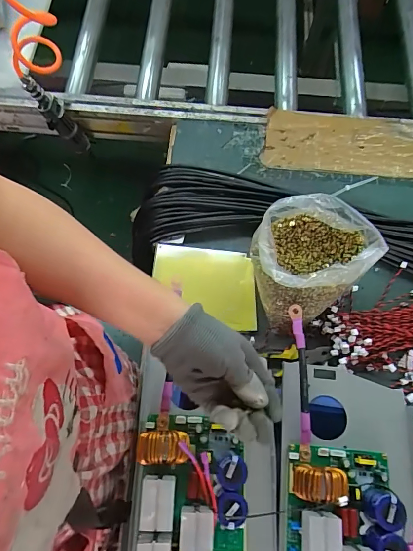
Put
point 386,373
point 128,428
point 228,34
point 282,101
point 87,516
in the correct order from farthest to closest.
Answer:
1. point 228,34
2. point 282,101
3. point 386,373
4. point 128,428
5. point 87,516

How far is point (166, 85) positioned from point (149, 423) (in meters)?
0.916

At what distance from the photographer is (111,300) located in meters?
0.349

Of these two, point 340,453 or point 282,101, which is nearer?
point 340,453

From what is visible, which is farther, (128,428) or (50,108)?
(50,108)

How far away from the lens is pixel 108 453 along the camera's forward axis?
1.338 feet

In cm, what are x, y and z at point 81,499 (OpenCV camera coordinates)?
(-11.3, 20.2, 34.5)

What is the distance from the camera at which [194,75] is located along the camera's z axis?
3.434 feet

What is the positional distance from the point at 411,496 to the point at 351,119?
2.113 ft

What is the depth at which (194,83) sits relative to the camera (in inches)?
41.21

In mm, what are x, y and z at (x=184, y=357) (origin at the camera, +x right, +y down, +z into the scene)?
(-20, 75, 348)

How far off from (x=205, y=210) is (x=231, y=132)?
0.612 feet

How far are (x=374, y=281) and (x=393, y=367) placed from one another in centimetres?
14.7

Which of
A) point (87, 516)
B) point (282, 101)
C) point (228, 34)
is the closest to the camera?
point (87, 516)

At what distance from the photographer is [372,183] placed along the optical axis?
0.699 meters

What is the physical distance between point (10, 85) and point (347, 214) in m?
0.709

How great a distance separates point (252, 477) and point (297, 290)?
246 mm

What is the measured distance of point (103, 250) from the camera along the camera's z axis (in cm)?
36.1

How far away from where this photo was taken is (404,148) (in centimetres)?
73.0

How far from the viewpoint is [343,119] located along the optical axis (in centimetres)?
74.5

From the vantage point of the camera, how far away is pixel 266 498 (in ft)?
1.474

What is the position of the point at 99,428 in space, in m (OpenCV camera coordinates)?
(-0.113, 0.161, 0.403)

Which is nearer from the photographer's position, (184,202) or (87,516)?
(87,516)
